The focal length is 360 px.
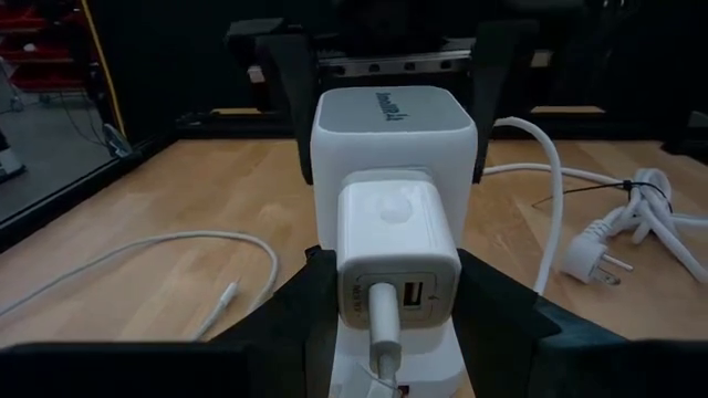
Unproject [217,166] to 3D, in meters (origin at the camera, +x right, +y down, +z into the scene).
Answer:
(-0.183, -0.047, 0.469)

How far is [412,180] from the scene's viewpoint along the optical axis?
0.111 m

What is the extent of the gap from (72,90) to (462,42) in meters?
4.283

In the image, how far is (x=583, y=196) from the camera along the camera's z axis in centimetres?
37.1

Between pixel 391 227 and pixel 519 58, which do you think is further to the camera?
pixel 519 58

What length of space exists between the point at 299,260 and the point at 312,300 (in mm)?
228

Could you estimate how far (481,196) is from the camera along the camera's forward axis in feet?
1.238

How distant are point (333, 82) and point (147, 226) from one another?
254 mm

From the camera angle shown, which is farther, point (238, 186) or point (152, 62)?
point (152, 62)

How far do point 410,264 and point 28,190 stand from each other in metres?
2.910

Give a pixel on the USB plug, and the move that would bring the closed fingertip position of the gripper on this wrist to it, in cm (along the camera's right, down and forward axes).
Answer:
(382, 321), offset (-0.4, 0.9, -2.6)

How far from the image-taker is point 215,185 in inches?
16.53

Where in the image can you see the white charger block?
(396, 249)

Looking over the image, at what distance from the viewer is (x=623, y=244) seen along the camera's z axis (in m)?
0.299

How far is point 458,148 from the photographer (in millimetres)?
115

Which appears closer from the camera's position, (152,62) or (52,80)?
(152,62)

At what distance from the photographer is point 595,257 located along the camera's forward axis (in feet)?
0.822

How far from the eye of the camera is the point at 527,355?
6.1 cm

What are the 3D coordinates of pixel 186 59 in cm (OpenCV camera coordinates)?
(-51.4, -43.3, 107.4)
